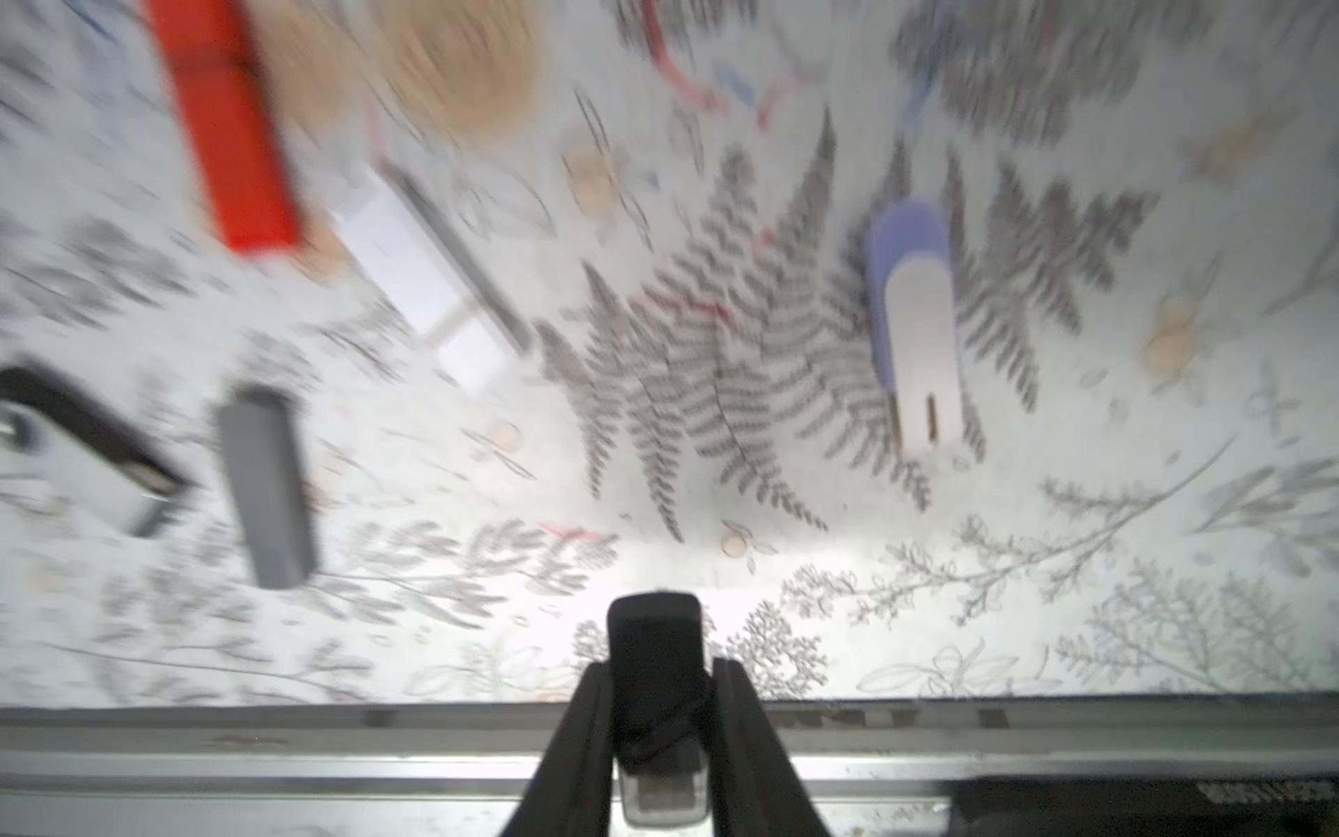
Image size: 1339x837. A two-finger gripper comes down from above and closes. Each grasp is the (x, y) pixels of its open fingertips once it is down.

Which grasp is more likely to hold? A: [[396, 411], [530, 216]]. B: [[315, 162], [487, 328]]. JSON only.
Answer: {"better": "A", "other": "finger_hits_object"}

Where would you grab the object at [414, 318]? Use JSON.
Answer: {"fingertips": [[379, 335], [490, 231]]}

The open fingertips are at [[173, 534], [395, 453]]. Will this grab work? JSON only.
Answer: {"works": false, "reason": "slips"}

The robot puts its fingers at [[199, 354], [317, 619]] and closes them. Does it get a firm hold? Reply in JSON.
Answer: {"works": true}

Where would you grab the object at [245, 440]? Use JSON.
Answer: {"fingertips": [[210, 496], [342, 491]]}

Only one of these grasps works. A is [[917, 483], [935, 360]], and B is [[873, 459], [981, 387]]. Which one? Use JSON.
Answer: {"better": "B", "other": "finger_hits_object"}

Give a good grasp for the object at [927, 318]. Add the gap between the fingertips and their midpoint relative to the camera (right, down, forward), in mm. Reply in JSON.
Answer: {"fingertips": [[828, 348], [985, 310]], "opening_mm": 40, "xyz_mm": [63, -21, 122]}

